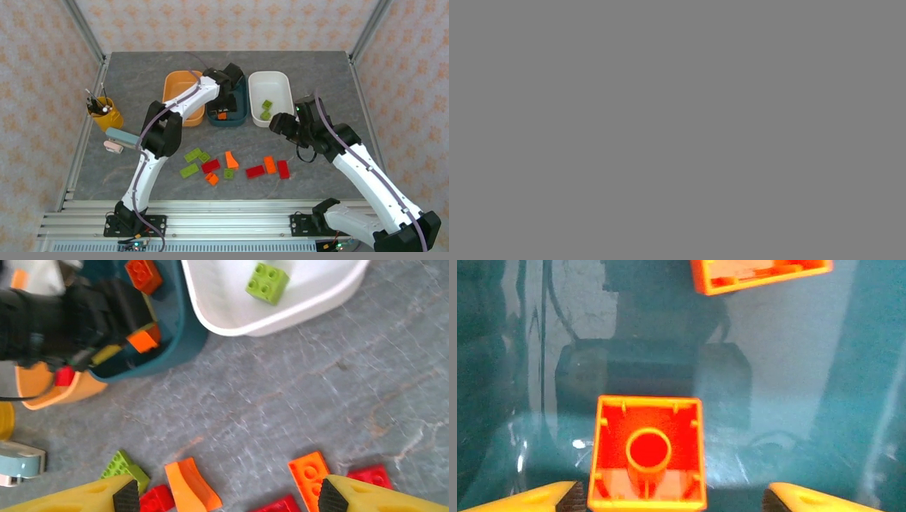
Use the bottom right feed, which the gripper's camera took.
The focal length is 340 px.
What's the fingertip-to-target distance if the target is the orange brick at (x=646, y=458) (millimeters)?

16

